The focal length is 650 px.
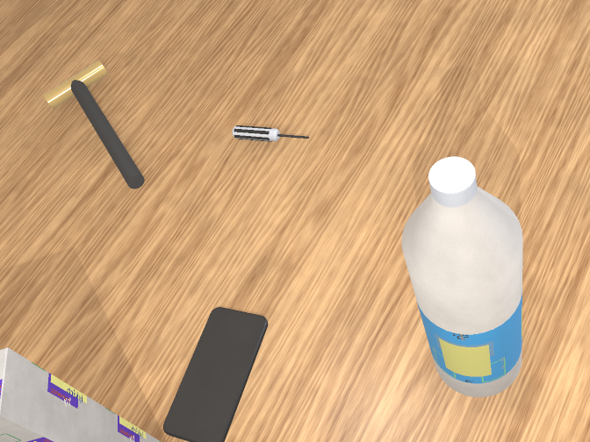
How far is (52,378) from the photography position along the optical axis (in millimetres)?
528

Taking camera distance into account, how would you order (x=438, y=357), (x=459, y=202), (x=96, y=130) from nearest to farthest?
(x=459, y=202) < (x=438, y=357) < (x=96, y=130)

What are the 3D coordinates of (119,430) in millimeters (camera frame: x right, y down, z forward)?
(-165, 197, 610)

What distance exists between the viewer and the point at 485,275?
1.480 ft

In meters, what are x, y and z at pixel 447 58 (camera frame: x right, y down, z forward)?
(0.215, -0.230, 0.910)

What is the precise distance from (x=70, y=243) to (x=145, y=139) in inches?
7.72

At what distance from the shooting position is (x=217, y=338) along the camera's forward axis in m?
0.754

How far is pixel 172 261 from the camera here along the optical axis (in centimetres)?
84.6

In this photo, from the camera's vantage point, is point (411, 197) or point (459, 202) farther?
point (411, 197)

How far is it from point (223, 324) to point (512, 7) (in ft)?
2.002

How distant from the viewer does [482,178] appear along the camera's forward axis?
78.3cm

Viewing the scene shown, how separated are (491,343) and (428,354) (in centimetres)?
15.1

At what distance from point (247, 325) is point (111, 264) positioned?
9.29 inches

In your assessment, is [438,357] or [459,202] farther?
[438,357]

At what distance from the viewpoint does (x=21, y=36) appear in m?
1.258

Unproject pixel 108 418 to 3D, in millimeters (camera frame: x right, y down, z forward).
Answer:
(-172, 182, 596)

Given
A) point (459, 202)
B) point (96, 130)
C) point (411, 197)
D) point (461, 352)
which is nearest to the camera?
point (459, 202)

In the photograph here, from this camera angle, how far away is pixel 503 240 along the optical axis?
1.474 feet

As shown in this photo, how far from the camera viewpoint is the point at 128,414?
0.741 metres

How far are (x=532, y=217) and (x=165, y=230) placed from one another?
47.0 cm

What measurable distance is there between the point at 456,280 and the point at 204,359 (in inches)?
14.97

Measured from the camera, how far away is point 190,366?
744mm

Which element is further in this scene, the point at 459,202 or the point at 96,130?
the point at 96,130
